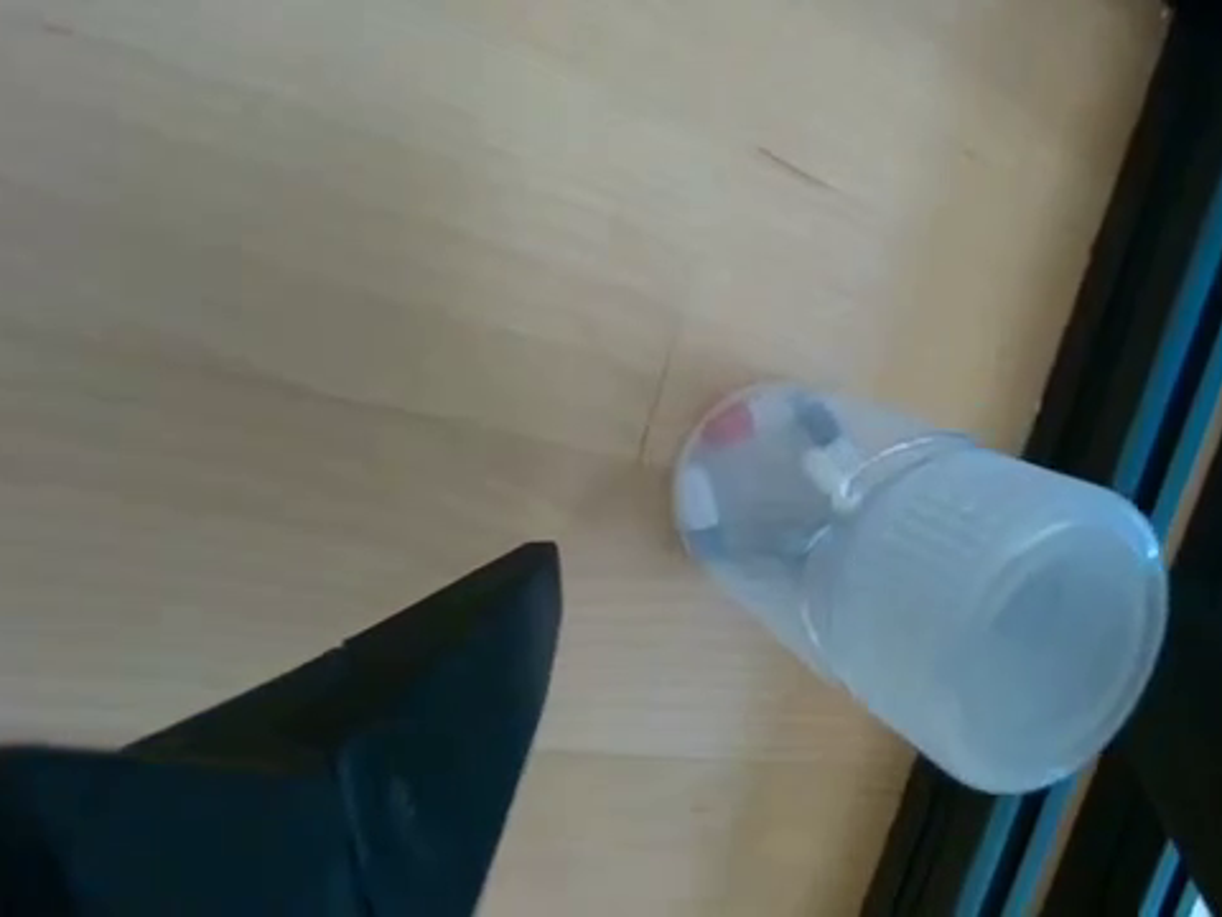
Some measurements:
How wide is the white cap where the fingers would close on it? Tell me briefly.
Best guess: 0.035 m.
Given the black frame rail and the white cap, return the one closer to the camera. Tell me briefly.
That's the white cap.
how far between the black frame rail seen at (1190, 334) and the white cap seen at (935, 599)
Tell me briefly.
They're about 0.087 m apart.
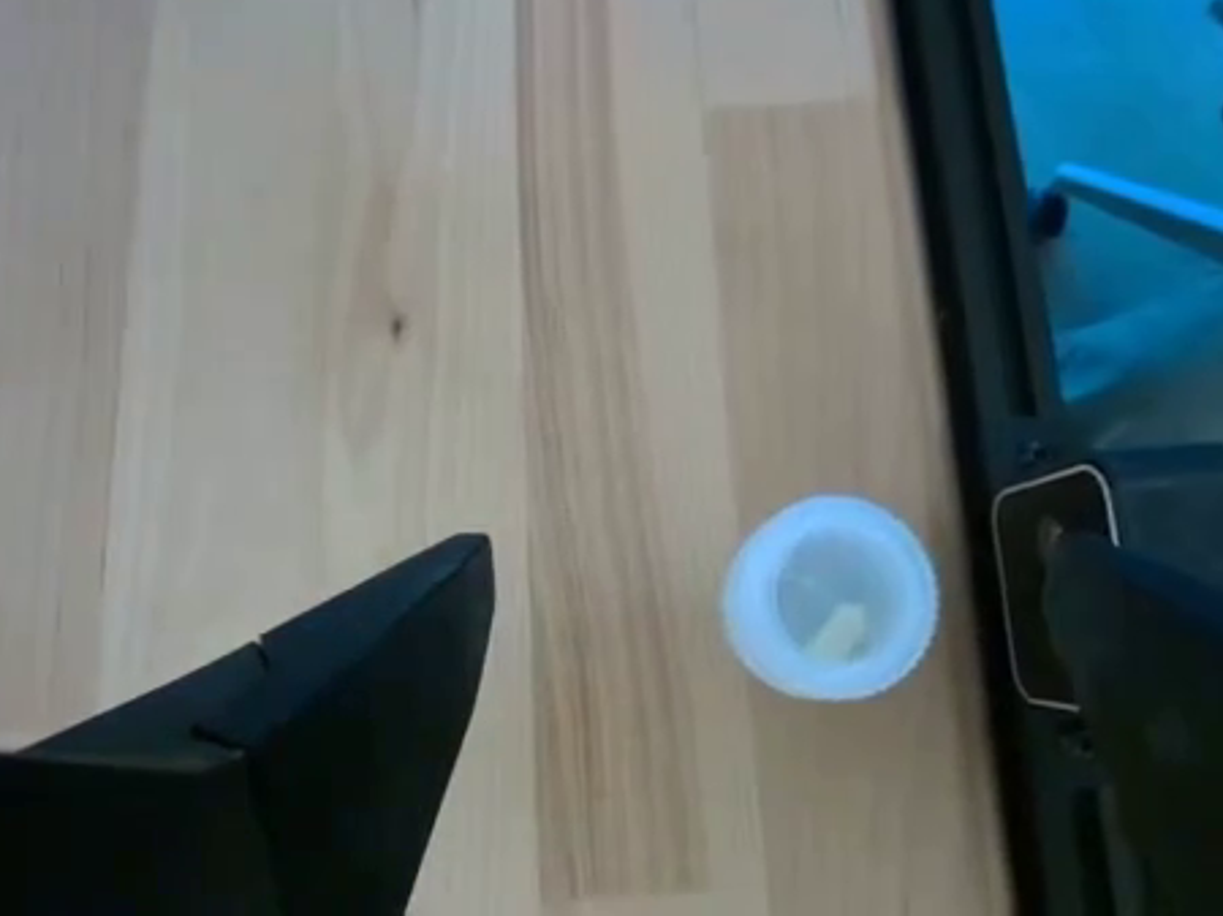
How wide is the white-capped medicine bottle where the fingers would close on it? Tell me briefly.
Best guess: 0.034 m.
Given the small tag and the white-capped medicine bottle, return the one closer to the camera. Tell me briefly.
That's the white-capped medicine bottle.
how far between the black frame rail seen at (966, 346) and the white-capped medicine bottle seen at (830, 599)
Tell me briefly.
They're about 0.098 m apart.
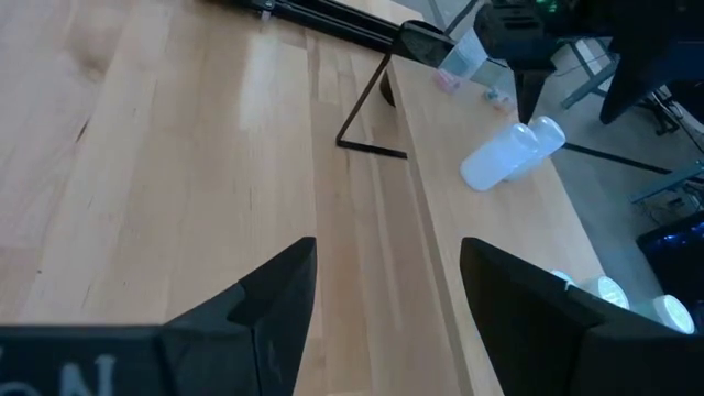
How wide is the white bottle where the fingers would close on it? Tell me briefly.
Best guess: 0.032 m.
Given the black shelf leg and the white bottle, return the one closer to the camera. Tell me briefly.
That's the white bottle.
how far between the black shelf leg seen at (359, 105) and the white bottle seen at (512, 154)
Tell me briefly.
They're about 0.204 m apart.
